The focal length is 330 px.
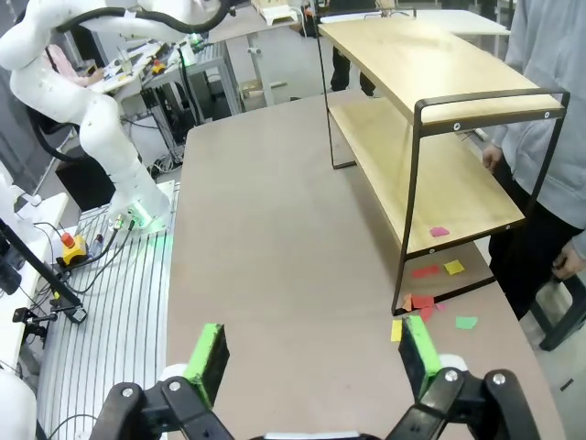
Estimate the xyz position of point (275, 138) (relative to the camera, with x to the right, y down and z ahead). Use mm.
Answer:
(-47, -249, 907)

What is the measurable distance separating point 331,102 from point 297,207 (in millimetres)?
476

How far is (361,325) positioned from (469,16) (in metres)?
2.32

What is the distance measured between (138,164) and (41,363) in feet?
2.16

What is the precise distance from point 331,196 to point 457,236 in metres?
0.35

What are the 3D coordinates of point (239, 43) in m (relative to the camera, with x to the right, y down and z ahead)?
(-0.650, -2.274, 3.621)

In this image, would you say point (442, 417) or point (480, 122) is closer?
point (442, 417)

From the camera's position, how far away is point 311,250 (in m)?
0.63

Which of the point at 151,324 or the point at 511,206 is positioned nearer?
the point at 511,206

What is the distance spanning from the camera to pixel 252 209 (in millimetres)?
730

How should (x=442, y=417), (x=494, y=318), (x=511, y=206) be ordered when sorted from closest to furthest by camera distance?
(x=442, y=417) → (x=511, y=206) → (x=494, y=318)

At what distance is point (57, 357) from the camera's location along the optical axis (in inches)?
27.16

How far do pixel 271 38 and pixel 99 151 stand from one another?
12.771 feet

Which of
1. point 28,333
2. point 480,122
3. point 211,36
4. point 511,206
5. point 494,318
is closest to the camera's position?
point 480,122

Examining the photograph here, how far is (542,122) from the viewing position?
1.666ft

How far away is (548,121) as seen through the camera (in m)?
0.49

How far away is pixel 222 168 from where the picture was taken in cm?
86.0

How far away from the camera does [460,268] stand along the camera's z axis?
0.54m

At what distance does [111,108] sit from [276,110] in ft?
1.69

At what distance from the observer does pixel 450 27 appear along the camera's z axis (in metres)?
1.52

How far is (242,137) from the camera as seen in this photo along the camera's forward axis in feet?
3.09

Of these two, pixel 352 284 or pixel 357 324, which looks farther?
pixel 352 284

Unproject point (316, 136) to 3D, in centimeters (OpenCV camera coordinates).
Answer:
(6.7, -25.1, 88.2)
